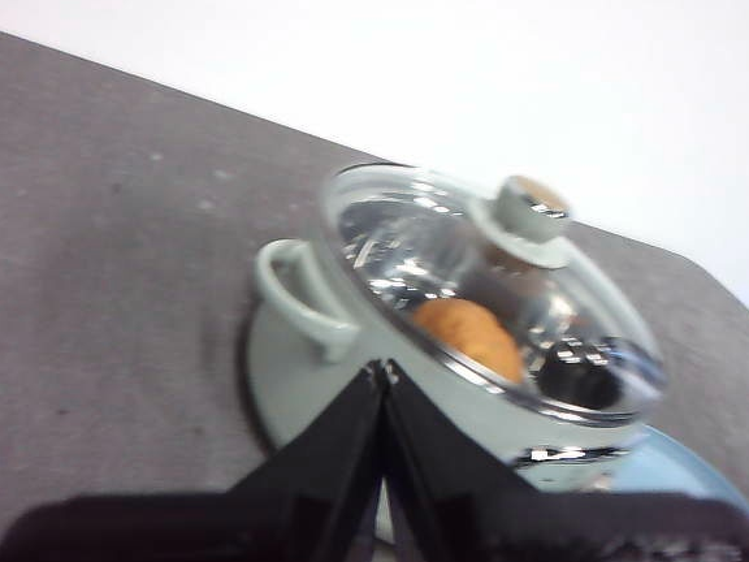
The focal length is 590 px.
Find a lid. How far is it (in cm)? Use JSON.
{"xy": [584, 340], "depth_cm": 42.1}
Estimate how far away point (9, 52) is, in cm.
62.3
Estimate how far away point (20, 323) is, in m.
0.349
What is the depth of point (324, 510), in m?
0.071
